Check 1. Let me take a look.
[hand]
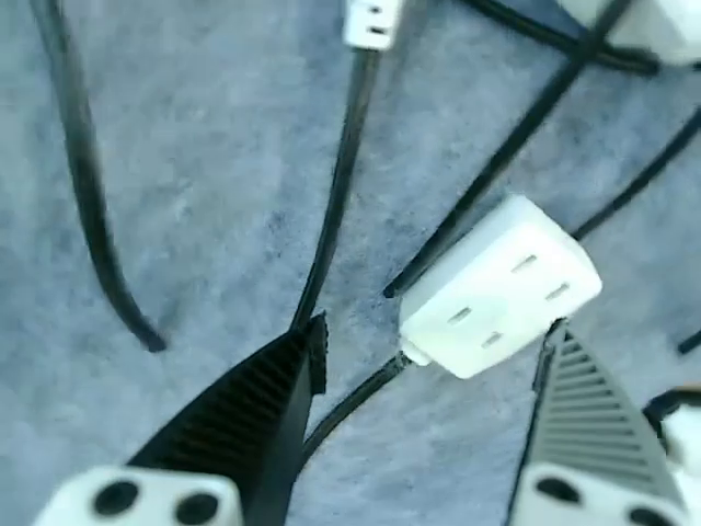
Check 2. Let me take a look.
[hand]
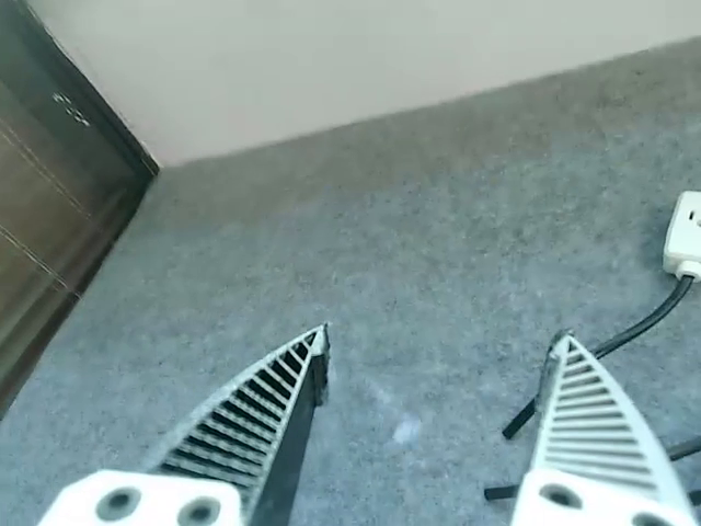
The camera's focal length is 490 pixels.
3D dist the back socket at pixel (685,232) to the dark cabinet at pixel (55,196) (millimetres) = 603
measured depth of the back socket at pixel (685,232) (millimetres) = 274
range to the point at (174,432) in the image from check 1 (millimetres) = 89
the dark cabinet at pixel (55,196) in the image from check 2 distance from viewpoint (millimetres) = 569
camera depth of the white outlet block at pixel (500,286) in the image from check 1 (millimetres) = 136
